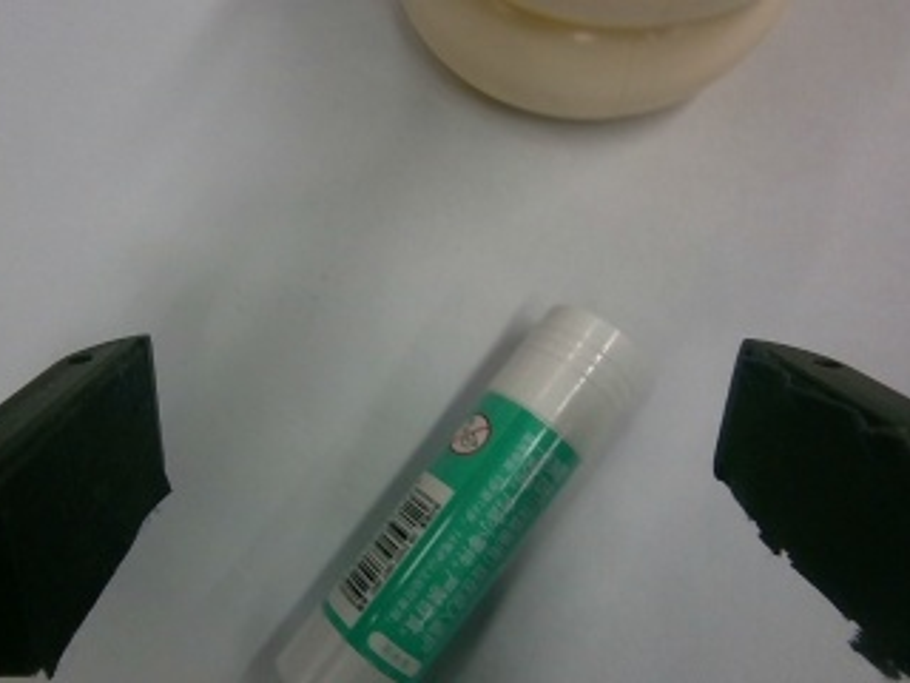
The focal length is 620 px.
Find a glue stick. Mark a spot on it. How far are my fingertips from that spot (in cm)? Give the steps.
Where the fingertips would meet: at (433, 383), depth ~ 11.4 cm
Glue stick: at (373, 636), depth ~ 11.7 cm
Ahead = object depth - fingertip depth = 11.7 - 11.4 = 0.3 cm
Right of the fingertips ~ -1.1 cm
Down from the fingertips ~ 4.8 cm
Distance = sqrt(ahead**2 + right**2 + down**2) = sqrt(0.3**2 + (-1.1)**2 + 4.8**2) = 4.9 cm
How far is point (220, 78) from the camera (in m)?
0.176
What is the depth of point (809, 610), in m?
0.137
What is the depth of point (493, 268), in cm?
15.9
